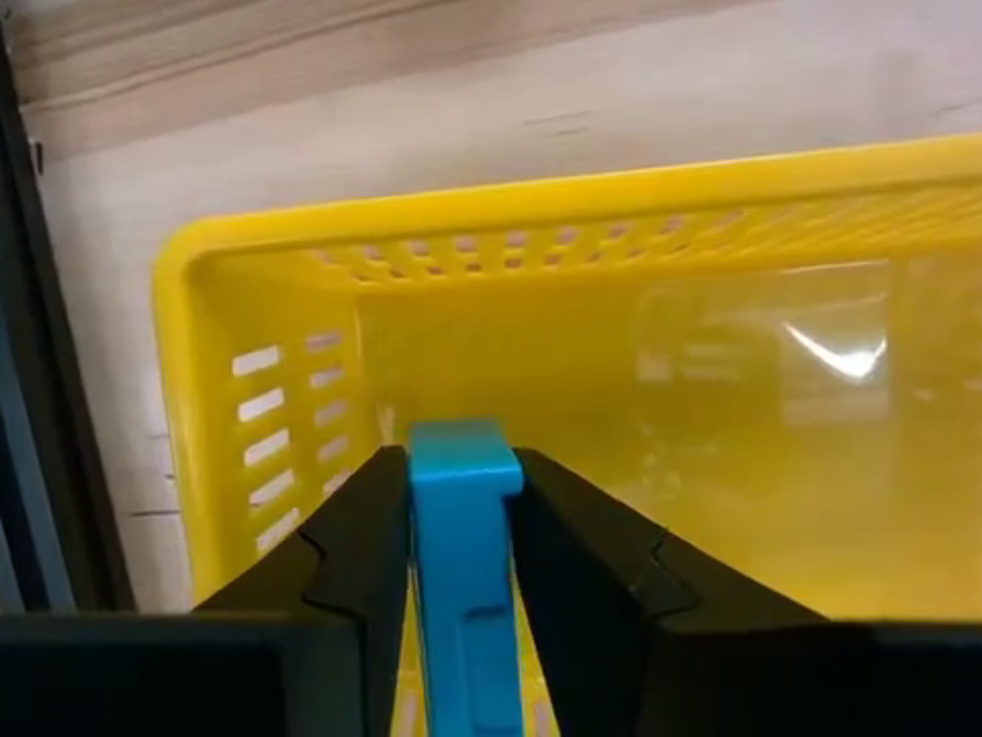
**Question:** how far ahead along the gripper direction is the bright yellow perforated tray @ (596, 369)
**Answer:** 30 mm

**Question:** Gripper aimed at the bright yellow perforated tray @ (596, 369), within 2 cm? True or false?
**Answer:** false

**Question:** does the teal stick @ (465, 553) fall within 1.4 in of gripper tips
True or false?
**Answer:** true

